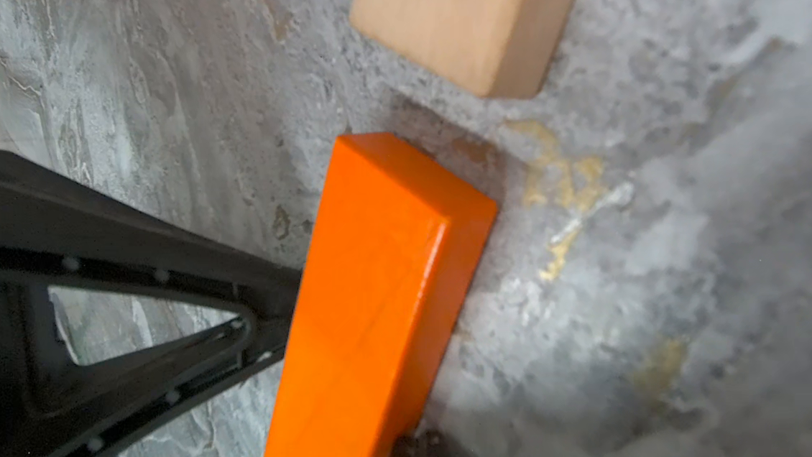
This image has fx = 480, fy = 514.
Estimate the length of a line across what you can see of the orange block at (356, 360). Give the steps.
True size ~ 2.9 cm
Edge pixels: (290, 336), (431, 388)
Apparent size = sqrt((431 - 290)**2 + (388 - 336)**2) = 150 px
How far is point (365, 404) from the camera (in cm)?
8.3
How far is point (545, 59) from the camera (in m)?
0.069
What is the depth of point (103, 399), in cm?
9.1
